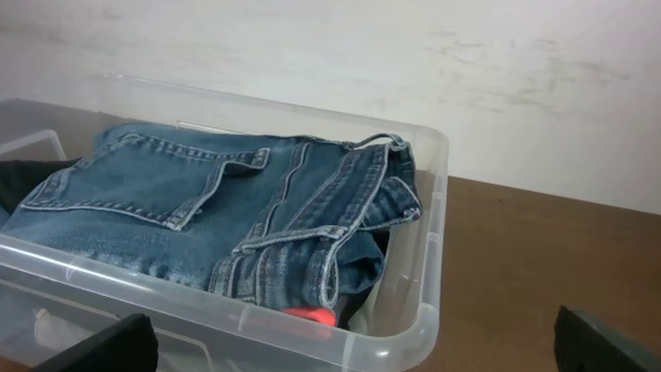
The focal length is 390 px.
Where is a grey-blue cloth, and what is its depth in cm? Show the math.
Location: (241, 216)
Edge pixels: (19, 206), (394, 224)
Span in the image = √((394 - 19)² + (224 - 206)²) = 375 px
Real span ≈ 25.2 cm
Distance = focal length × real span / span in the image = 390 × 25.2 / 375 = 26.2 cm
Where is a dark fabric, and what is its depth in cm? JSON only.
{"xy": [11, 178], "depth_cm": 30.8}
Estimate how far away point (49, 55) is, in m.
0.681
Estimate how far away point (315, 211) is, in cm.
23.3
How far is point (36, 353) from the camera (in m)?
0.244
